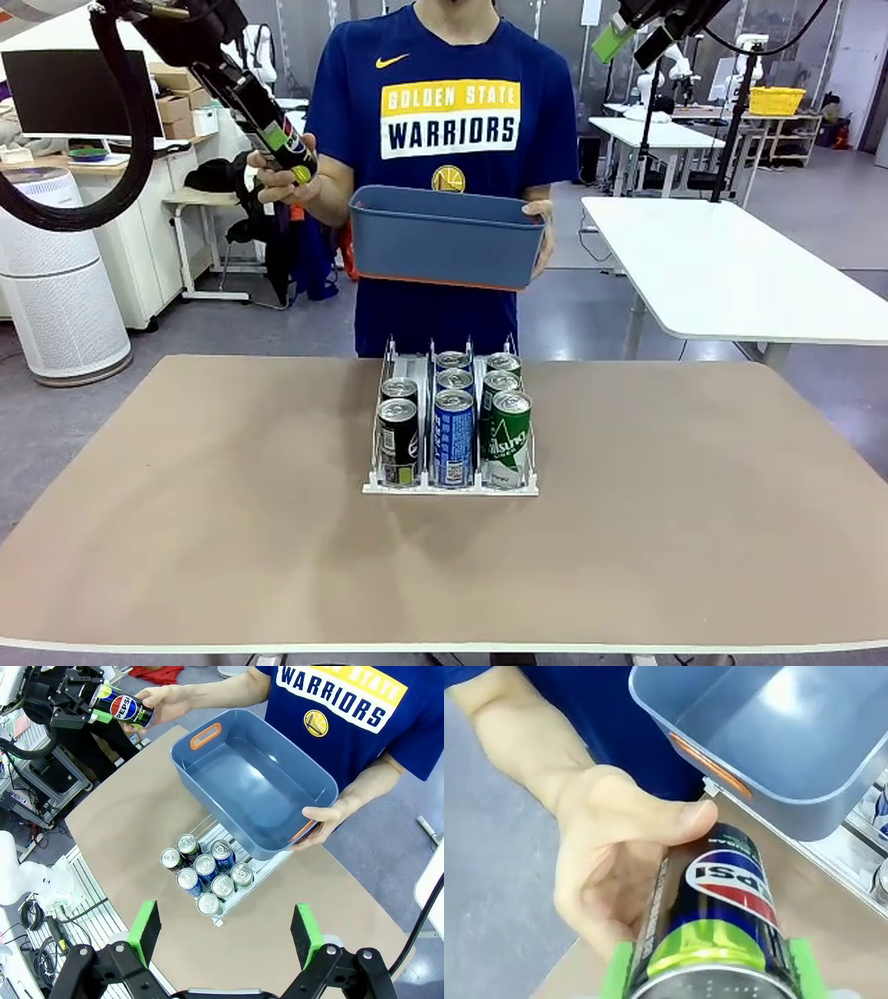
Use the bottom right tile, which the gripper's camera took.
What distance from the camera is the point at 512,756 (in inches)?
14.42

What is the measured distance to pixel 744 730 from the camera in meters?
0.406

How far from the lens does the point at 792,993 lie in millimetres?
105

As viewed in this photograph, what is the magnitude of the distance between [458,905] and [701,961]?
199.3 cm

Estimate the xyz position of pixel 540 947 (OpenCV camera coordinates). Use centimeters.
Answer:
(-49.4, 44.5, 167.7)

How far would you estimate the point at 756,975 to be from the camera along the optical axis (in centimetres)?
10.5

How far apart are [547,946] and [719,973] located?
1.681 meters

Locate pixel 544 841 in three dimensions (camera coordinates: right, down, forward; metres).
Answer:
(-0.499, 0.036, 1.800)

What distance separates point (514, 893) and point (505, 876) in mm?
91

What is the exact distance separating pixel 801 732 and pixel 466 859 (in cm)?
183.8

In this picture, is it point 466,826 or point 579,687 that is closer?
point 579,687

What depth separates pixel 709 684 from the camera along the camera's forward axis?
424 millimetres

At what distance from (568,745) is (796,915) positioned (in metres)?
0.389

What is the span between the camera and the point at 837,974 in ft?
1.802

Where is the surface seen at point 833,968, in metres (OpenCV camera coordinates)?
(0.220, 0.183, 0.552)

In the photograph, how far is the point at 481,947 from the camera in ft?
5.750

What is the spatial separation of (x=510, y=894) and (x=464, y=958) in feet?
1.203

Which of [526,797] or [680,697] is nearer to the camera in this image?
[680,697]

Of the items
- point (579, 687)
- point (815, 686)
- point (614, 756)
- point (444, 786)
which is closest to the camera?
point (815, 686)

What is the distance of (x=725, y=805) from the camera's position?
0.655 metres

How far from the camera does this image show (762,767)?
0.390m

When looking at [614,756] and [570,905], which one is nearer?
[570,905]

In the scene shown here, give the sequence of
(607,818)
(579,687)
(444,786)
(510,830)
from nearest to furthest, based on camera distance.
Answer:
(607,818)
(579,687)
(510,830)
(444,786)
